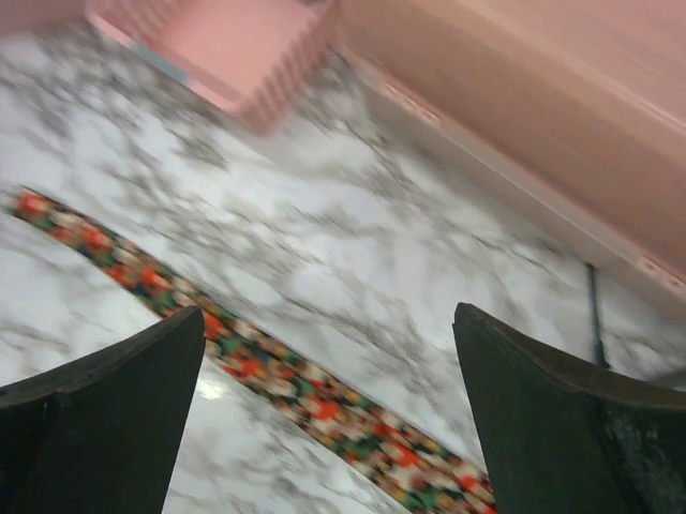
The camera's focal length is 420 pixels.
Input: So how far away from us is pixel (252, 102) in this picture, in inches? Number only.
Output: 15.8
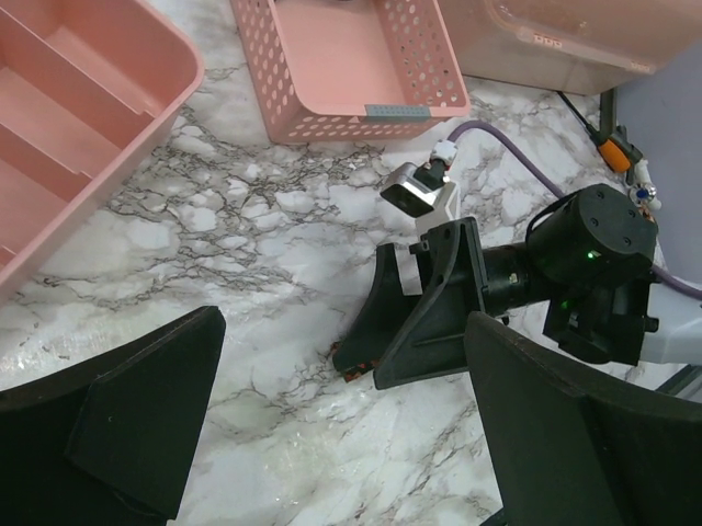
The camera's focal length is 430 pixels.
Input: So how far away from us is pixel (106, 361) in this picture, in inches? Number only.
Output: 3.7
